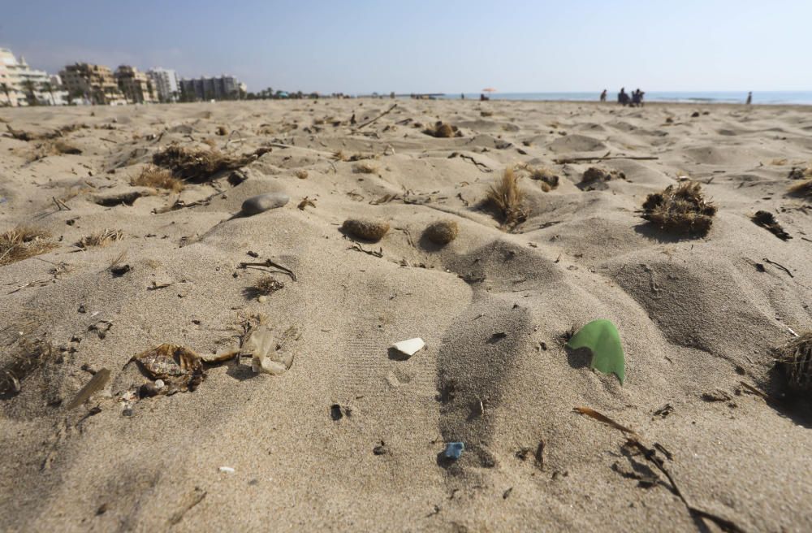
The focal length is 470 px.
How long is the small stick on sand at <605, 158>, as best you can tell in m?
0.40 meters
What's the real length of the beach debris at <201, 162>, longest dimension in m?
0.37 meters
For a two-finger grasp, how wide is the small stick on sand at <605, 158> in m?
0.02 meters
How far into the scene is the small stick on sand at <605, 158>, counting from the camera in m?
1.78 meters
